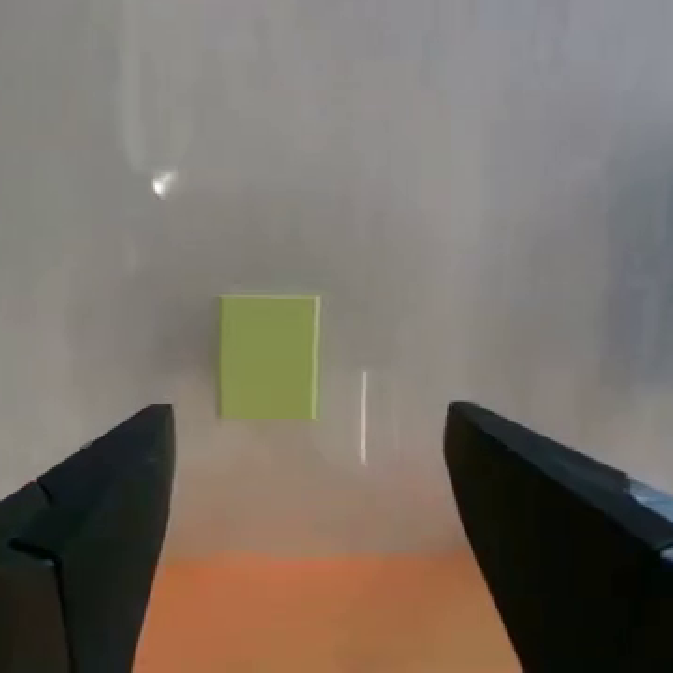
Measured along the approach axis, the fingertips are short of the green block located at (270, 356) by 7.2 centimeters.
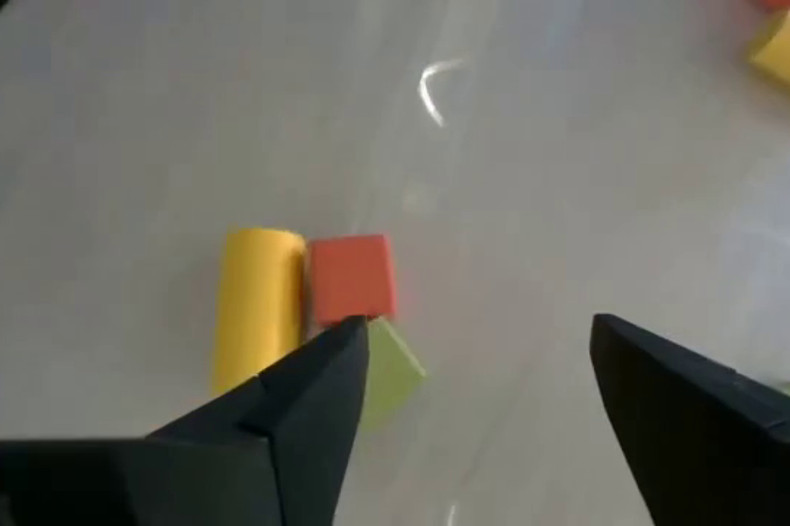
Measured along the approach axis, the fingertips are short of the yellow block located at (259, 310) by 4.8 centimeters.
